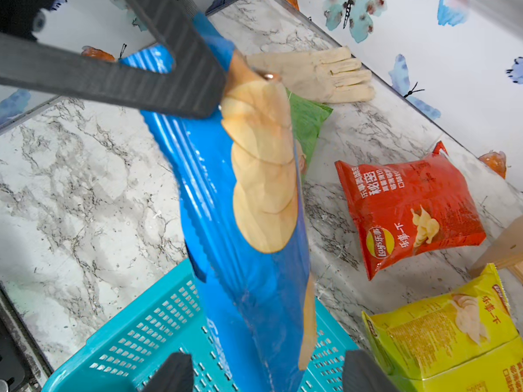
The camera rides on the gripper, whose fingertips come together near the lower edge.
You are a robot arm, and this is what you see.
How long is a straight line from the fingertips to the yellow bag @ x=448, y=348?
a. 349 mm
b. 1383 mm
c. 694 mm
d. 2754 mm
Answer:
a
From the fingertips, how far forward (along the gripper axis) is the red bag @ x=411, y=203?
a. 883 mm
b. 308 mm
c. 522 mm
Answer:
b
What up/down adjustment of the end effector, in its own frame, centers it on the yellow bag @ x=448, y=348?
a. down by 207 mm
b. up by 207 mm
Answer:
a
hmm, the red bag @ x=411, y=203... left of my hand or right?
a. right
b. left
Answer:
a
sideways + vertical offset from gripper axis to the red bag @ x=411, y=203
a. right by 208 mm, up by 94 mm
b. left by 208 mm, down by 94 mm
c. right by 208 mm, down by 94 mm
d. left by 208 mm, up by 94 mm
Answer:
c
